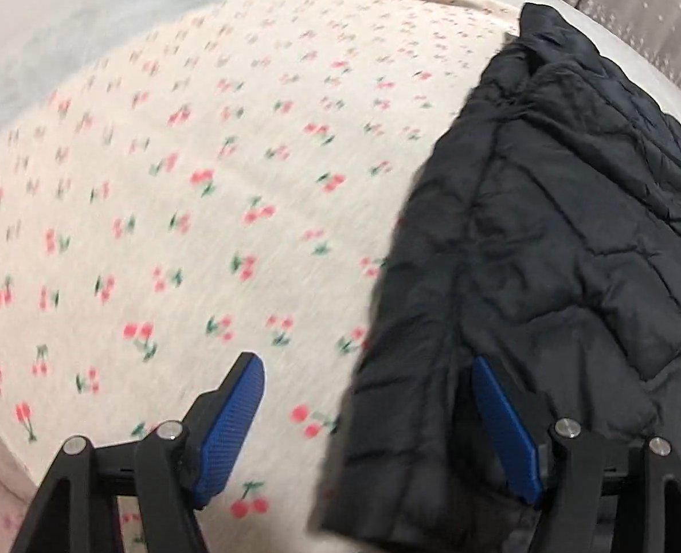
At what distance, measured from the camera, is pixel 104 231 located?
144 millimetres

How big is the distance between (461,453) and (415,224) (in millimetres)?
99

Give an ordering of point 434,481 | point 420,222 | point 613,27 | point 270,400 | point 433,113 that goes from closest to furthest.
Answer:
point 434,481, point 270,400, point 420,222, point 433,113, point 613,27

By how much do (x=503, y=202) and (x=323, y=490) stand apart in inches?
5.96

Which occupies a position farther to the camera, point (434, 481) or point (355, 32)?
point (355, 32)

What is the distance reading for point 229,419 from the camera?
0.085 m

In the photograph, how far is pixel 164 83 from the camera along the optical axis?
7.90 inches

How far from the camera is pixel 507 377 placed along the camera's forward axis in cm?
9.3

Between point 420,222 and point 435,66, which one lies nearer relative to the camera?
point 420,222

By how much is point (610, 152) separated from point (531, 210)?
0.114 meters

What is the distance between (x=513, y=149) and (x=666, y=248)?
0.126 meters

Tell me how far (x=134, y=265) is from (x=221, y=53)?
0.618 ft

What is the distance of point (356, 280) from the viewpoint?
15.2 cm

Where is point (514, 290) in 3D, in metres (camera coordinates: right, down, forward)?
(0.073, 0.006, 0.136)

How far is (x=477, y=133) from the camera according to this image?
0.606 feet

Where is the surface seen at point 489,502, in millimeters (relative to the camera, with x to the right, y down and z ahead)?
(51, 81, 99)

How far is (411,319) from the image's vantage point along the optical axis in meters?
0.133

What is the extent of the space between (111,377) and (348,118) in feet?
0.622

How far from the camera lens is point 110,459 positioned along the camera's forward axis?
65 mm

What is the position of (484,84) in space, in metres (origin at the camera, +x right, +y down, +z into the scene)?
(0.104, -0.142, 0.217)

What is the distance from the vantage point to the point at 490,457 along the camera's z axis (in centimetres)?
10.2

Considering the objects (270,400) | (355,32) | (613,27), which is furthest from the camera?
(613,27)

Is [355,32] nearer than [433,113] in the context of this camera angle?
No
